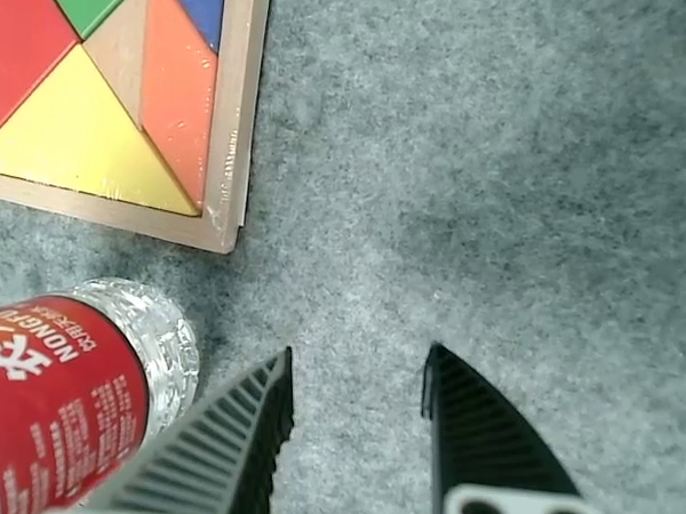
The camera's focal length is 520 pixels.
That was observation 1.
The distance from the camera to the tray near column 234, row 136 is 16 cm.
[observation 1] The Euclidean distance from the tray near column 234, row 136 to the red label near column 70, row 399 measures 8 cm.
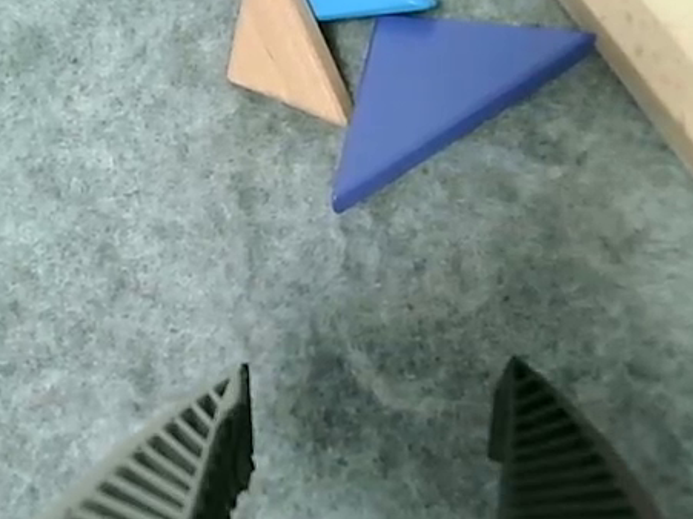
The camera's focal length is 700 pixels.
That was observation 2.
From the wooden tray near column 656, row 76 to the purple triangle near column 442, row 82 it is 4 cm.
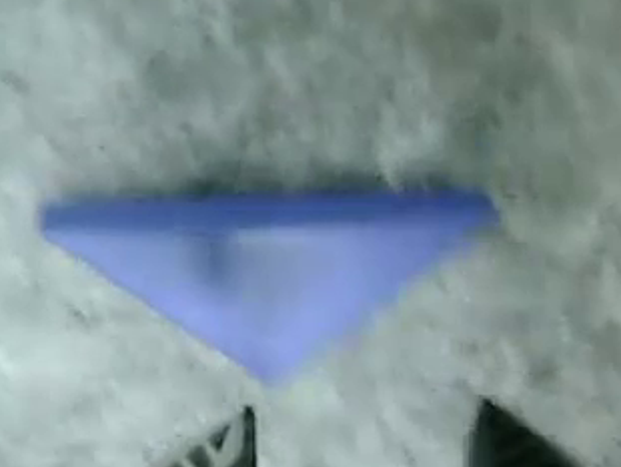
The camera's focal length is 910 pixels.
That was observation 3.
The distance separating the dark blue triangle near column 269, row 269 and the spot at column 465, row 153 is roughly 4 cm.
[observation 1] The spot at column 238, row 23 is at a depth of 15 cm.
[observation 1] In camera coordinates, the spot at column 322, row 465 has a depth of 18 cm.
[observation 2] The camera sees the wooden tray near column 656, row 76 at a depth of 13 cm.
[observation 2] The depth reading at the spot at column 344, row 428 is 13 cm.
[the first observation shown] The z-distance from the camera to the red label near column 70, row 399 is 12 cm.
